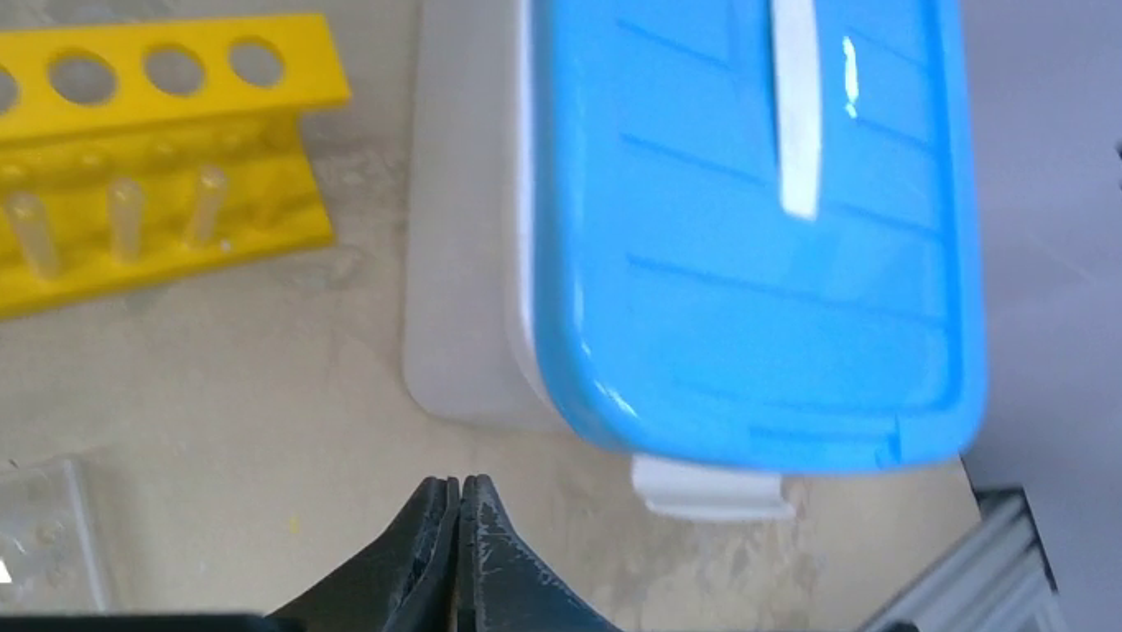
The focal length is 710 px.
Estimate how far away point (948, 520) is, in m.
0.589
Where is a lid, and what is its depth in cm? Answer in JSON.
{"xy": [760, 333], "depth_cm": 25.4}
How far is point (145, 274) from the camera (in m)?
0.325
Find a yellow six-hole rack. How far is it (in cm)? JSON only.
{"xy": [18, 208], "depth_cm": 24.1}
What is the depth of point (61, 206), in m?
0.311
